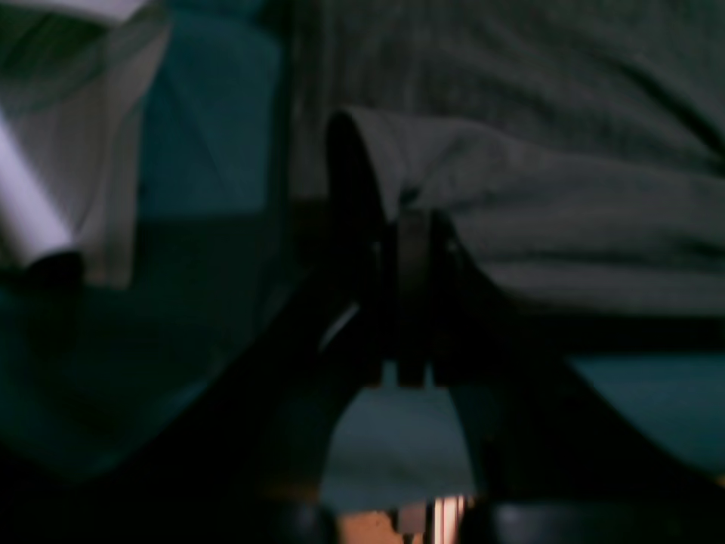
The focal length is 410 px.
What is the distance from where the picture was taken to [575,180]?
0.17m

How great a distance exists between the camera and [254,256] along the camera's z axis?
0.17 metres

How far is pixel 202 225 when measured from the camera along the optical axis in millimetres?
176

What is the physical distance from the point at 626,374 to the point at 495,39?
15.9 centimetres

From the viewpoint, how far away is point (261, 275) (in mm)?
173

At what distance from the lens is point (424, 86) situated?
0.18 metres

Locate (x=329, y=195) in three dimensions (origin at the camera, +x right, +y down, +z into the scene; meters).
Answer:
(-0.013, -0.032, 0.175)

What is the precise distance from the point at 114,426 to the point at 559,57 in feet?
0.81

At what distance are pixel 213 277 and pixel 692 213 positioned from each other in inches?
8.16

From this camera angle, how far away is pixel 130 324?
0.568ft

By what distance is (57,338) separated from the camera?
0.17 metres

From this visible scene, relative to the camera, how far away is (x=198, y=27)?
0.18 meters

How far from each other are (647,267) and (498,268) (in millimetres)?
67

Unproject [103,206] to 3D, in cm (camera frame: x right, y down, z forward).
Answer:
(-10.2, -2.6, 17.6)
